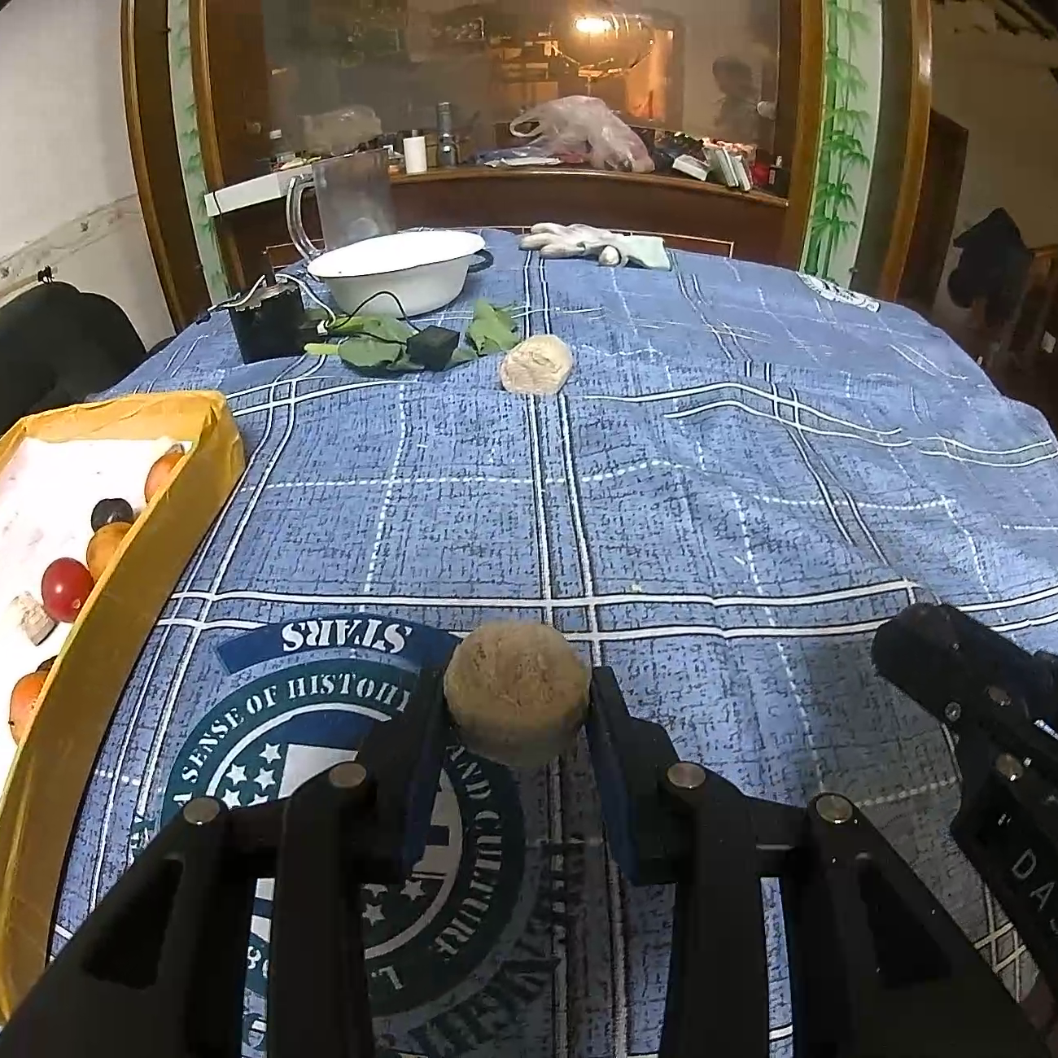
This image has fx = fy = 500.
width of the rough tan round fruit at <516, 692> more than 0.02 meters? True or false?
=> True
When the yellow tray at <107, 618> is moved to the rough tan round fruit at <516, 692>, does it go right or left in the photo?
=> Right
